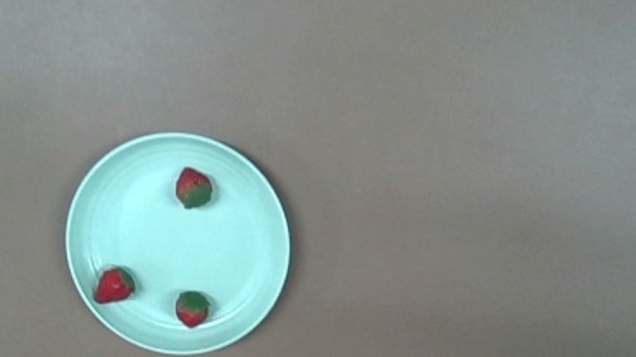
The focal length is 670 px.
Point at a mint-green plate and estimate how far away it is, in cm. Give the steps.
Location: (223, 249)
Edge pixels: (66, 244), (288, 244)
Span in pixels = 288 - 66 = 222 px
True span: about 19.8 cm
Distance = focal length * true span / span in pixels = 670 * 19.8 / 222 = 59.8 cm
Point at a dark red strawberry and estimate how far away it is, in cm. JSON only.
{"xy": [192, 188], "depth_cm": 58.0}
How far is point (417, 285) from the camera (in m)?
0.617
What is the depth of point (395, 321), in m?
0.625
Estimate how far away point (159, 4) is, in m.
0.568
